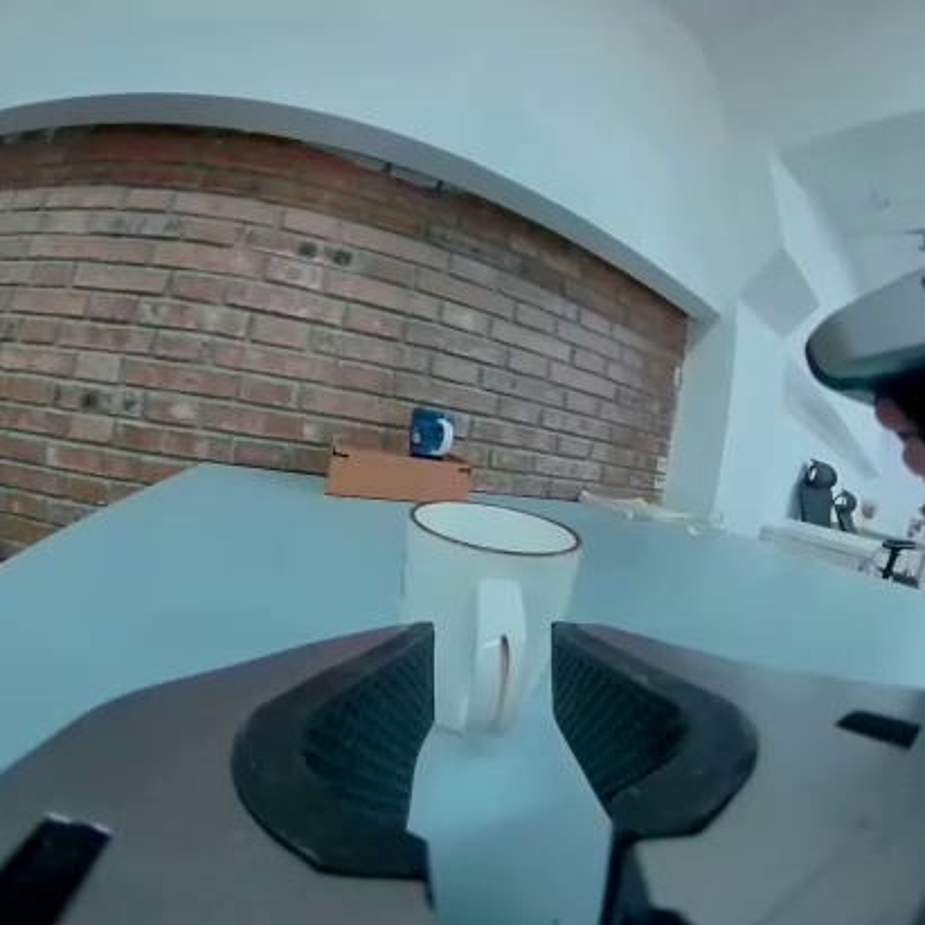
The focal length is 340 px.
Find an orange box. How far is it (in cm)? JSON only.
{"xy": [363, 473], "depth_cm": 51.3}
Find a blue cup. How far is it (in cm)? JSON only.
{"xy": [433, 433], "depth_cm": 56.5}
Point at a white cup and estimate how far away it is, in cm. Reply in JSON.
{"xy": [489, 575], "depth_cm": 10.2}
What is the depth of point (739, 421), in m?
0.908
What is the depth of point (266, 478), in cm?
51.6
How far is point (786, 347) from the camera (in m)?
1.091
